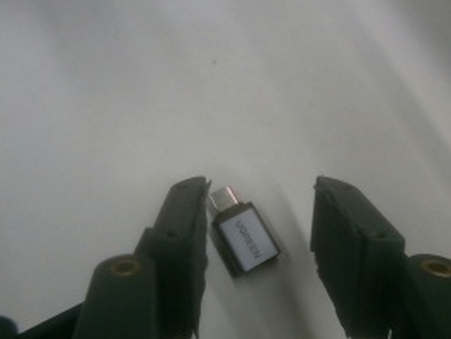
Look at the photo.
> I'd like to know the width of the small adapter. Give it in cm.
My estimate is 1.4 cm.
